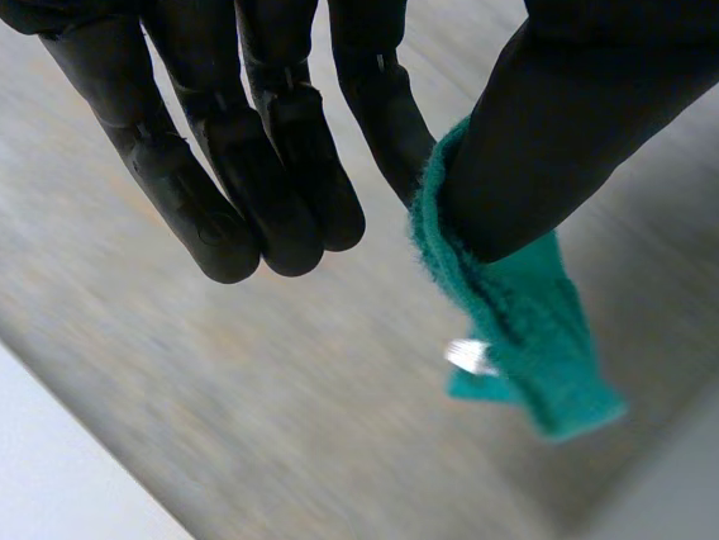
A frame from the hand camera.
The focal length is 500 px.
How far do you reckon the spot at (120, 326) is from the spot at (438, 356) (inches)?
Approximately 13.7 inches.
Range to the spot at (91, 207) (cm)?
About 54.5 centimeters.
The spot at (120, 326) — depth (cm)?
Around 53.5 centimeters.
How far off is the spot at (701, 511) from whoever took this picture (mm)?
The camera is 413 millimeters from the spot at (701, 511).
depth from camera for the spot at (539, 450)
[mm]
The camera is 524 millimeters from the spot at (539, 450).
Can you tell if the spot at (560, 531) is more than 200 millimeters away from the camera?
Yep.
